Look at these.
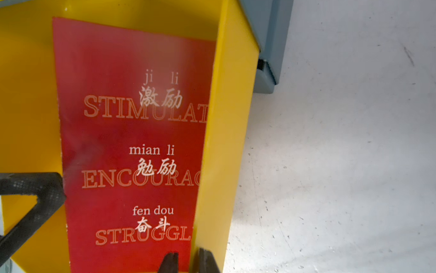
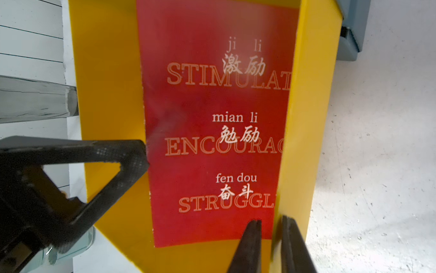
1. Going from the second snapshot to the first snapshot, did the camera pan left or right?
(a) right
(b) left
(a)
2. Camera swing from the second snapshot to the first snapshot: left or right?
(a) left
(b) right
(b)
